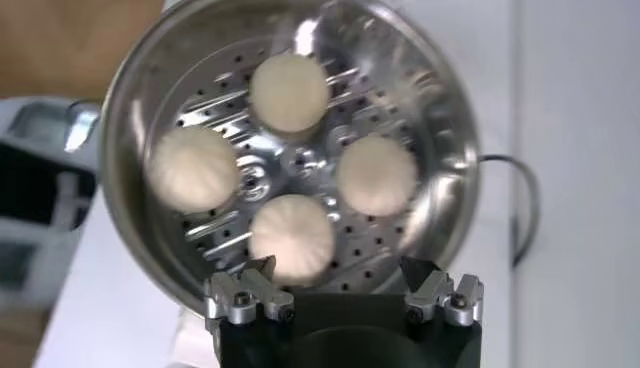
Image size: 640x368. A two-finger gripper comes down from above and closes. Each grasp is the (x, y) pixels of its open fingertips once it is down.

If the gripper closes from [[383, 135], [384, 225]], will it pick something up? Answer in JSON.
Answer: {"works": true}

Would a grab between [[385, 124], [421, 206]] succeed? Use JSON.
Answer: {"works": false, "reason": "slips"}

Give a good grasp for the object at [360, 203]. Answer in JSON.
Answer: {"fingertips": [[349, 139], [392, 221]]}

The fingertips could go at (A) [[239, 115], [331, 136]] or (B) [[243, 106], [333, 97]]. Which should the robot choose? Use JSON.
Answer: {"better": "B", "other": "slips"}

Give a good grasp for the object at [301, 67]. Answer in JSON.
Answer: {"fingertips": [[243, 91], [334, 105]]}

